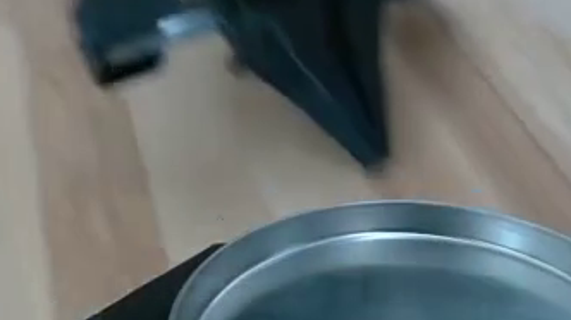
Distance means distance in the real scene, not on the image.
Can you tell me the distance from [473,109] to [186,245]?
0.142 meters

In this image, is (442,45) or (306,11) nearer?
(306,11)

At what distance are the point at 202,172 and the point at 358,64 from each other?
3.30 inches

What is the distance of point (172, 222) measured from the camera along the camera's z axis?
0.785 feet

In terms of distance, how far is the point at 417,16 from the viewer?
0.295 m

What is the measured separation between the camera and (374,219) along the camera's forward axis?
4.33 inches

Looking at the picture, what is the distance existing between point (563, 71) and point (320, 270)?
0.706 ft

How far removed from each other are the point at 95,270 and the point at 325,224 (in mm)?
153

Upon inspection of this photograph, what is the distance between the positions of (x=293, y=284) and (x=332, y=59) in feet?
0.477

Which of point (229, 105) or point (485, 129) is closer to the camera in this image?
point (485, 129)

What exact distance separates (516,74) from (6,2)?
0.290m

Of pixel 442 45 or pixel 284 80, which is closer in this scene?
pixel 284 80

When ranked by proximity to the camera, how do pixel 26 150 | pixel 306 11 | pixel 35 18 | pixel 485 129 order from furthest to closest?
pixel 35 18, pixel 26 150, pixel 485 129, pixel 306 11

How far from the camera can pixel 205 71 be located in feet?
0.949

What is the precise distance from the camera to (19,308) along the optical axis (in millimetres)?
225

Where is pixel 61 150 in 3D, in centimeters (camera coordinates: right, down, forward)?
(-10.4, -0.4, 27.1)

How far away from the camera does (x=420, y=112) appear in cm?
25.7

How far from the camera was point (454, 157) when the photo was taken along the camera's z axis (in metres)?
0.240

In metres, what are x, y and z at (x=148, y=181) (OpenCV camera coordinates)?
(-0.060, 0.010, 0.254)

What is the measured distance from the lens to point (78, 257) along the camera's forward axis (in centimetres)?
23.6

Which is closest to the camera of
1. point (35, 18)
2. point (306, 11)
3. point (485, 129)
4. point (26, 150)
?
point (306, 11)

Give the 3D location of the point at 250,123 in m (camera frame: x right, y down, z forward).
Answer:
(-0.016, -0.017, 0.266)

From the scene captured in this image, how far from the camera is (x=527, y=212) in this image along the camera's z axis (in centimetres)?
21.9
